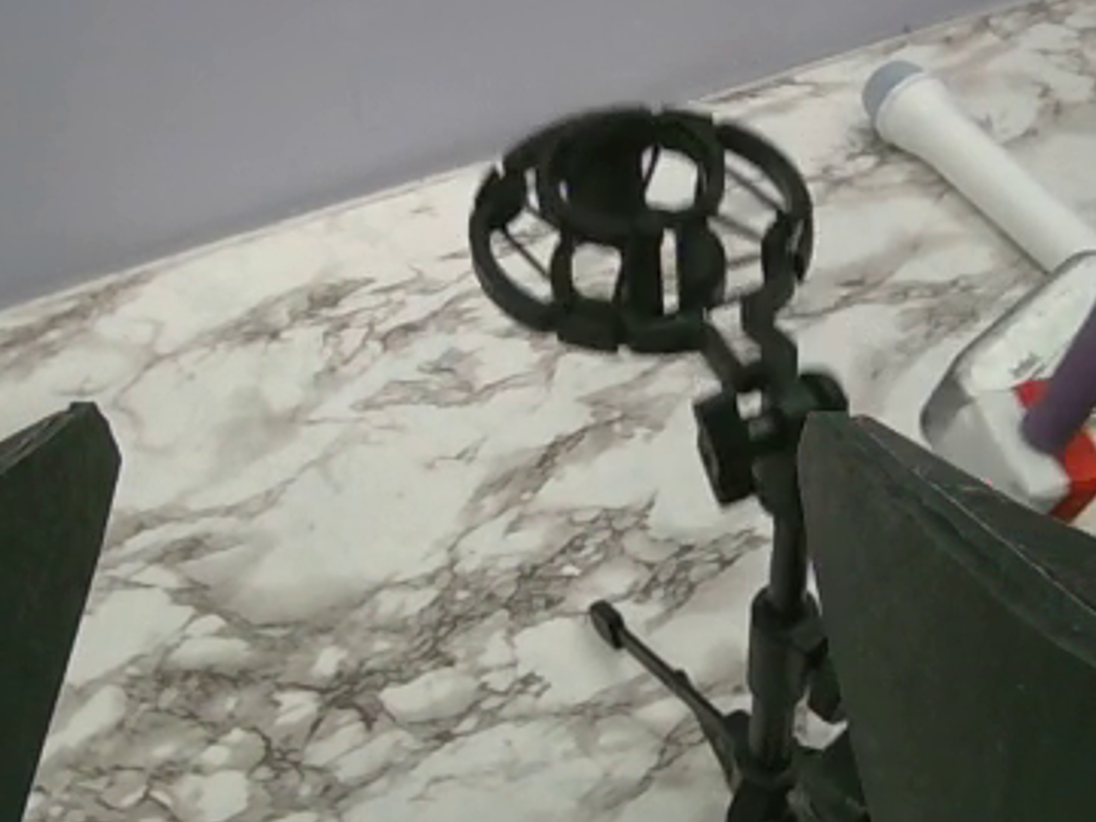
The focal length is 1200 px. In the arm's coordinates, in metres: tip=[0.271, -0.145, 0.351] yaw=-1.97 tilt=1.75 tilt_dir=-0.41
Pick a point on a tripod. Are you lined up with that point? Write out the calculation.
Tripod: pixel (765, 771)
Spot straight below the gripper: below the picture
Offset right in the picture ~ 0.066 m
Offset up in the picture ~ 0.094 m
Picture right, in the arm's axes = (cos(yaw), sin(yaw)) = (cos(-1.97), sin(-1.97)) = (-0.389, -0.921)
Picture up, in the arm's axes = (-sin(yaw), cos(yaw)) = (0.921, -0.389)
Move = offset right * picture right + offset up * picture up = 0.066 * (-0.389, -0.921) + 0.094 * (0.921, -0.389) = (0.061, -0.097) m
Target = tip + move = (0.271, -0.145) + (0.061, -0.097) = (0.332, -0.242) m
Length of the move = sqrt(0.061**2 + (-0.097)**2) = 0.115 m
Lined up (within 0.02 m)? 0.115 >= 0.02, so no
